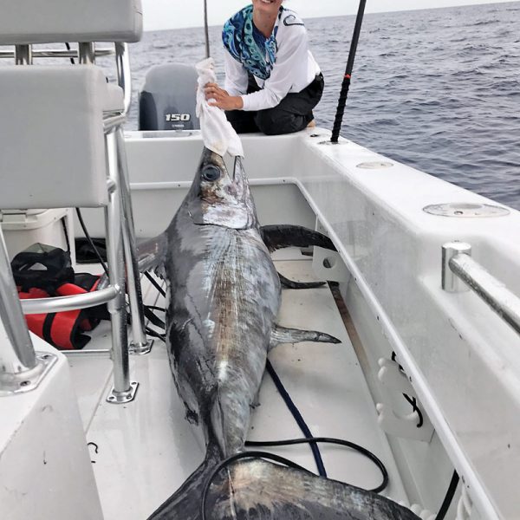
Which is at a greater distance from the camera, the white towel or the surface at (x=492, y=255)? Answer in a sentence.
I think the white towel.

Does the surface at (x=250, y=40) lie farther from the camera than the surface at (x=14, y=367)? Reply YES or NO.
YES.

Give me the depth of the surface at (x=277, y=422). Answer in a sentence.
It's about 3.26 meters away.

